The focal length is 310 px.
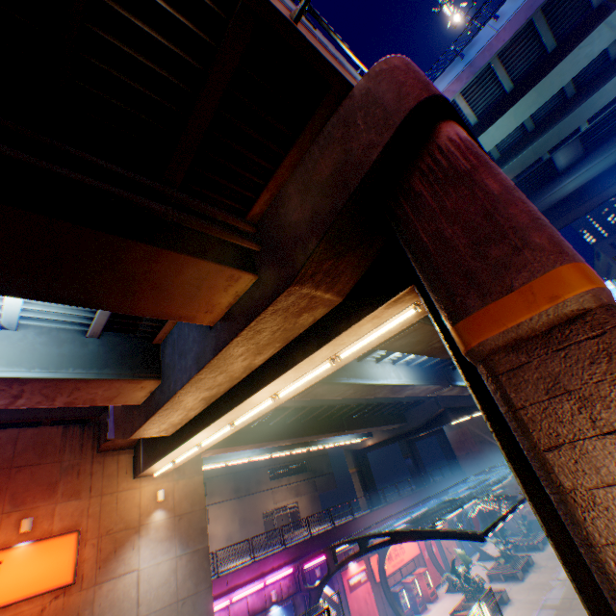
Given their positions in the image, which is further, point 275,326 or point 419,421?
point 419,421

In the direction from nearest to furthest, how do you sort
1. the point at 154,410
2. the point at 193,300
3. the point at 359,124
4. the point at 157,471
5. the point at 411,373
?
the point at 359,124, the point at 193,300, the point at 154,410, the point at 157,471, the point at 411,373

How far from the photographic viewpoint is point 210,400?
9.67 meters

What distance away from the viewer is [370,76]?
4.94 meters

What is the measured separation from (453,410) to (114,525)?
108ft

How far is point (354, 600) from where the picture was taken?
2175 cm

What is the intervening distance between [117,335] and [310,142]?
785 centimetres

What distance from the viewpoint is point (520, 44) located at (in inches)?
797

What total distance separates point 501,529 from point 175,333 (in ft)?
111

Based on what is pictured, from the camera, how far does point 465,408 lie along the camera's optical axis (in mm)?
33750

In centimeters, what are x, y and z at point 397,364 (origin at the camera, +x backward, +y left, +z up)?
(-1964, -574, -359)

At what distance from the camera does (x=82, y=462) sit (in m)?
13.1

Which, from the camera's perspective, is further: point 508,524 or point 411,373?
point 508,524

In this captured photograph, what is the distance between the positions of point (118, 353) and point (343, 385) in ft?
32.9

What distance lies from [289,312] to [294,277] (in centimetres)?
107

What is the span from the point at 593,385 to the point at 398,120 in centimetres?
392

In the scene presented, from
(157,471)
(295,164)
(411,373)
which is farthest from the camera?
(411,373)

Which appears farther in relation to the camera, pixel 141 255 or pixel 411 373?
pixel 411 373

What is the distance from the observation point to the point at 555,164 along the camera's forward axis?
3200 centimetres

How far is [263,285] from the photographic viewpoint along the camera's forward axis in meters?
6.16

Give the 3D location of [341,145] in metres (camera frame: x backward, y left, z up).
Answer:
(-5.15, -0.56, 2.71)

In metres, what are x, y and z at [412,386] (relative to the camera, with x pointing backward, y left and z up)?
(-20.00, -6.78, -5.09)

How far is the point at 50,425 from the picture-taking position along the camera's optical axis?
516 inches
